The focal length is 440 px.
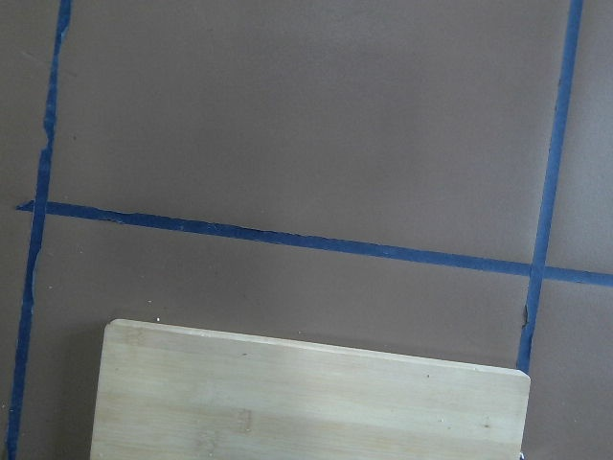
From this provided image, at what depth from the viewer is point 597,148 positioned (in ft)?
1.181

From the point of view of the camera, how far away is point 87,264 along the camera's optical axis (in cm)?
35.5

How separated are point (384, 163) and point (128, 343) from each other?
0.246 meters

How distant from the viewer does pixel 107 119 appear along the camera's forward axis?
0.353 m

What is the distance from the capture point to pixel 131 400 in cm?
34.3

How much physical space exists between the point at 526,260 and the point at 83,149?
368 millimetres

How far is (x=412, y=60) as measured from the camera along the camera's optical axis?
35.6cm

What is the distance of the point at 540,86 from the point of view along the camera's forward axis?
0.358 m

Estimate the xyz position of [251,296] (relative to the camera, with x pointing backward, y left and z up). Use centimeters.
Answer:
(-35.8, 4.6, -5.5)

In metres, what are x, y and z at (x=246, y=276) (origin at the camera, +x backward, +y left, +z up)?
(-0.358, 0.049, -0.039)

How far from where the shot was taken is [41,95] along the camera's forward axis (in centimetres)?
35.1

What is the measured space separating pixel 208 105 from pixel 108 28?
0.327ft

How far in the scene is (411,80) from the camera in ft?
1.170

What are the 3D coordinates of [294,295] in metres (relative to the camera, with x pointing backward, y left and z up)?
(-0.359, 0.011, -0.054)

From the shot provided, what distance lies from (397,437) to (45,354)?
0.948 feet

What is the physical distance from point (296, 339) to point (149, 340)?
0.114 meters

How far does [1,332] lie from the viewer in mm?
355

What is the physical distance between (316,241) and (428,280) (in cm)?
9.6
